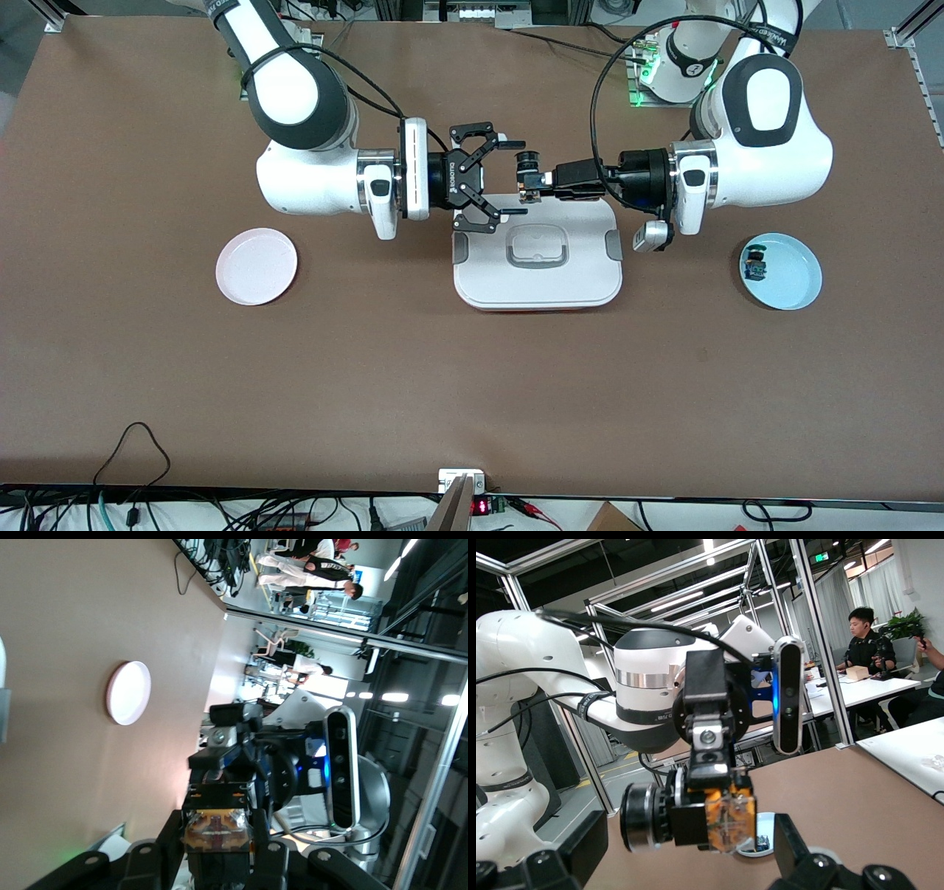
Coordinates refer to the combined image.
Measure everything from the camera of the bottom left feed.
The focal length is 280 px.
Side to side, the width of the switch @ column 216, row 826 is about 2 centimeters.
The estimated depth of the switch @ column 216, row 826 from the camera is 13 centimeters.
